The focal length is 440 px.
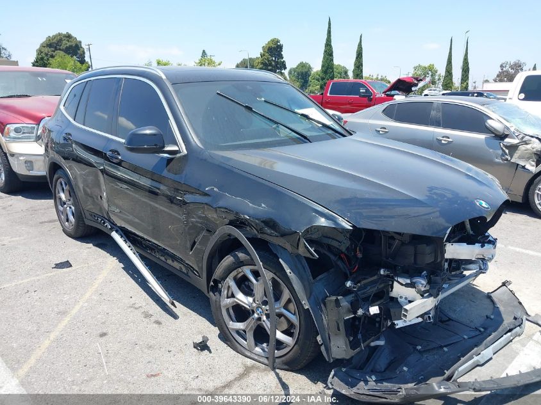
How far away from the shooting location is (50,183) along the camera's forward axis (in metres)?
5.55

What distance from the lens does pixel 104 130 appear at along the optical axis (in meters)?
4.23

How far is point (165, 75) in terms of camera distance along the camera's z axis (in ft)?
12.1

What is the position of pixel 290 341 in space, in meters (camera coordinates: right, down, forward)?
(0.12, 0.88, 2.78)

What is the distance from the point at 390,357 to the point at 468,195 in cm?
112

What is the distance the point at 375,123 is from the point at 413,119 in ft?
2.36

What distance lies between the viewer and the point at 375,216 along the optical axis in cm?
243

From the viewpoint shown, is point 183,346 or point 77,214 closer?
point 183,346

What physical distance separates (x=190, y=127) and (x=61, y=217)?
307 cm

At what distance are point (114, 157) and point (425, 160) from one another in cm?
263

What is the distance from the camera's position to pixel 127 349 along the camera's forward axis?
10.7 feet

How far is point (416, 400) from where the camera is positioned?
233 cm

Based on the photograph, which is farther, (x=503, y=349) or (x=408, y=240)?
(x=503, y=349)

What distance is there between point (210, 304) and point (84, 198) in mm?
2094

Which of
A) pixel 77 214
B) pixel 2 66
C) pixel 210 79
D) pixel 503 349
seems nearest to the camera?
pixel 503 349

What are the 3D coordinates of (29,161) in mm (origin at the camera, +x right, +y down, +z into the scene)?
(-3780, -644, 6956)

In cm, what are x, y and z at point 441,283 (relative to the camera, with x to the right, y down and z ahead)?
(100, 47, 257)

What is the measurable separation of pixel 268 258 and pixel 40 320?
7.25 ft

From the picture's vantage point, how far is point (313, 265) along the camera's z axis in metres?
2.64

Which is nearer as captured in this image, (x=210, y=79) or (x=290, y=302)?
(x=290, y=302)

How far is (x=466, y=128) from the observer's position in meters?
6.78

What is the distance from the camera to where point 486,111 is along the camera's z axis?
660 centimetres

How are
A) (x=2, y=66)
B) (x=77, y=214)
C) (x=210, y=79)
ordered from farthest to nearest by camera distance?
(x=2, y=66) → (x=77, y=214) → (x=210, y=79)
